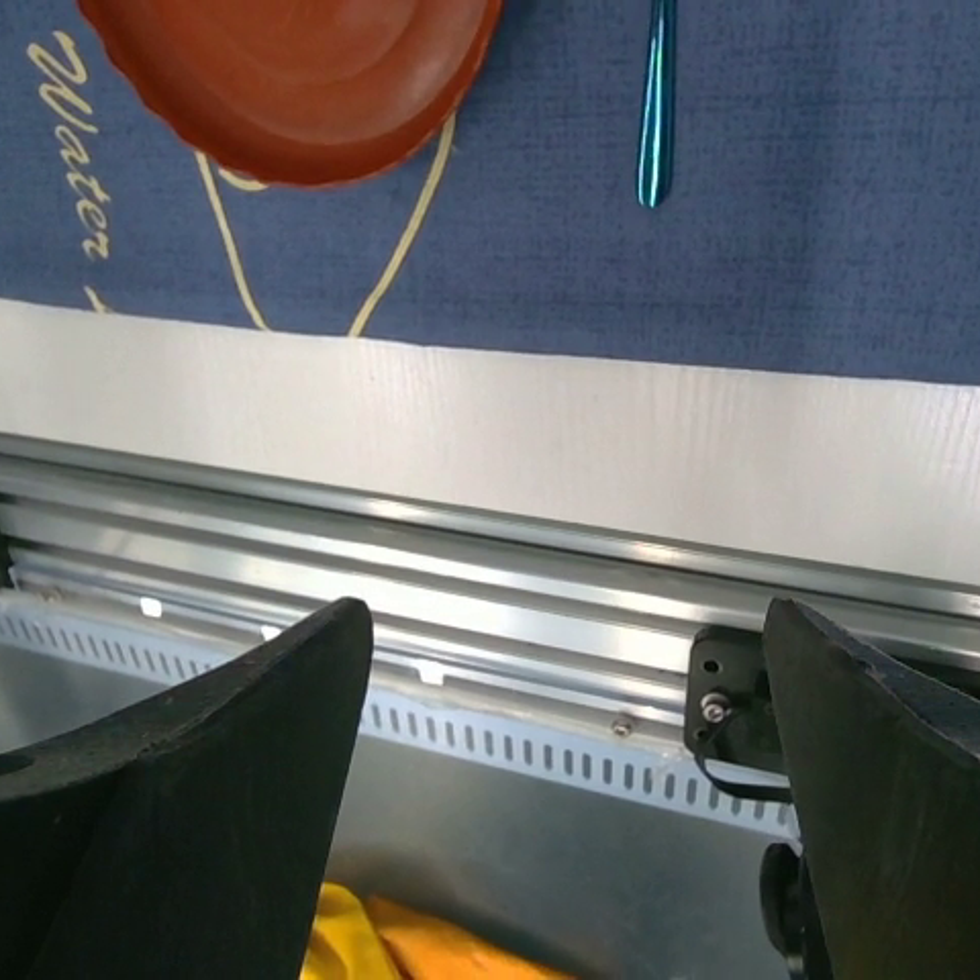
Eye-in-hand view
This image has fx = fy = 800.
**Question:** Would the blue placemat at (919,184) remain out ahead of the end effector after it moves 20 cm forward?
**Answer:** No

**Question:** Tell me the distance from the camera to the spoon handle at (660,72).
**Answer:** 25.0 cm

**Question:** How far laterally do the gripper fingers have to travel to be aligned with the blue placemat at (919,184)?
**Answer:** Right by 10.6 cm

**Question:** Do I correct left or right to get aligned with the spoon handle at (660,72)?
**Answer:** Right

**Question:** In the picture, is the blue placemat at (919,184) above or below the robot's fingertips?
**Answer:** Above

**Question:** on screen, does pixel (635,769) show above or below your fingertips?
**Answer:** Below

